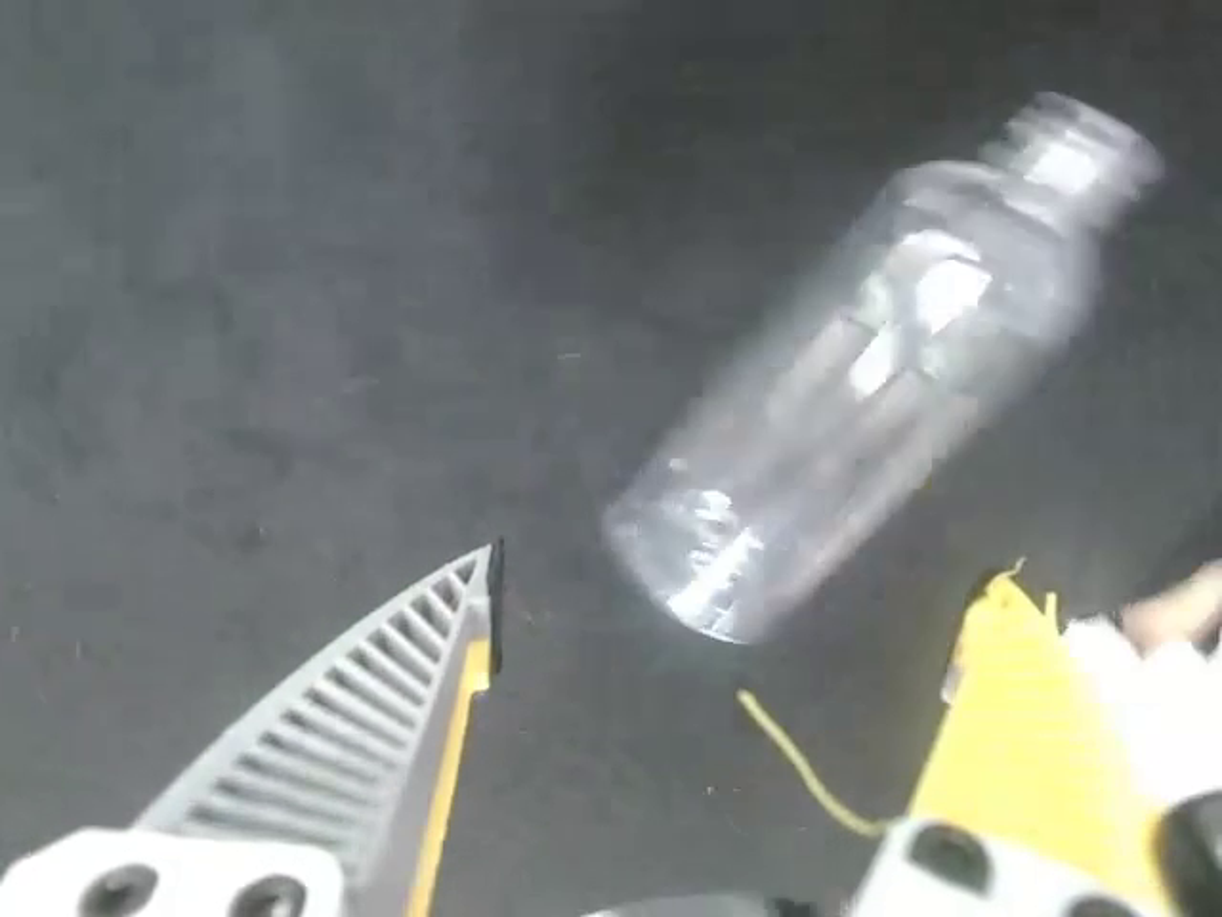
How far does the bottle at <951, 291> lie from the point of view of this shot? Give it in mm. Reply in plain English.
The range from the camera to the bottle at <951, 291> is 176 mm.
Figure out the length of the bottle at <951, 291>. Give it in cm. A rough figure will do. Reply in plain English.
In real life, the bottle at <951, 291> is about 14 cm long.
